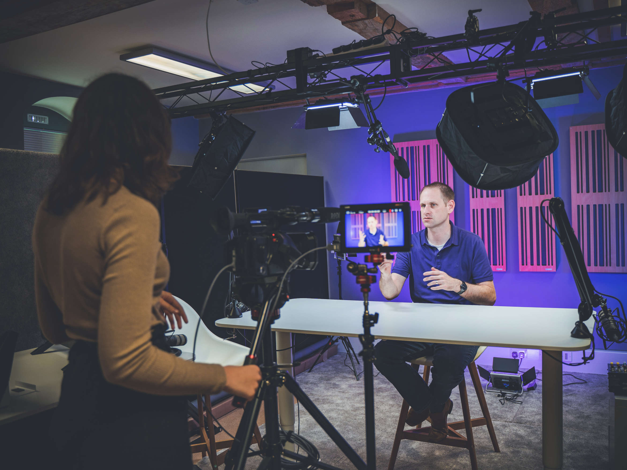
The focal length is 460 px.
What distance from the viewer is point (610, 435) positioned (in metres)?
2.33

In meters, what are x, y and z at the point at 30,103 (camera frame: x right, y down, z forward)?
(-2.51, -1.17, 4.10)

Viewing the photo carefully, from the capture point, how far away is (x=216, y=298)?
3452 mm

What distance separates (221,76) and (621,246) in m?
3.45

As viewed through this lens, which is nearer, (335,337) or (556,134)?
(556,134)

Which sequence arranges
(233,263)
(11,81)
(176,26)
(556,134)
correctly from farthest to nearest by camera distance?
1. (11,81)
2. (176,26)
3. (556,134)
4. (233,263)

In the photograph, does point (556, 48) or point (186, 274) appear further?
point (186, 274)

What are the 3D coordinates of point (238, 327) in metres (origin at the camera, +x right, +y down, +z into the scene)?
(-0.38, 0.46, 2.32)

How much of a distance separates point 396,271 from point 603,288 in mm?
2120

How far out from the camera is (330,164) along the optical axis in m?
4.95

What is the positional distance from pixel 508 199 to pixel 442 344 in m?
2.30

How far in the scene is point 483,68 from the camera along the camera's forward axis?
240 centimetres

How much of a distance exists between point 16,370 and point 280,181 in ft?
8.91

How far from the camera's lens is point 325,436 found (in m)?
2.79

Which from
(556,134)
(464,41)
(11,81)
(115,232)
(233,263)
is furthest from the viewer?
(11,81)

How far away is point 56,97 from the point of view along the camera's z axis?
4.27 metres

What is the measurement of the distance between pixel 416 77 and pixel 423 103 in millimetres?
1762

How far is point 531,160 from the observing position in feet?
6.58

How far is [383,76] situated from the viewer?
2512 millimetres

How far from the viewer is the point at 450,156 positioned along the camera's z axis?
227 centimetres

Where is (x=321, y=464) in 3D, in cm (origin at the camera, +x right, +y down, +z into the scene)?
(2, 71, 144)

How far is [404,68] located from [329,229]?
8.92 feet

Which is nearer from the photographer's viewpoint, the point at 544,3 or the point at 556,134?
the point at 556,134
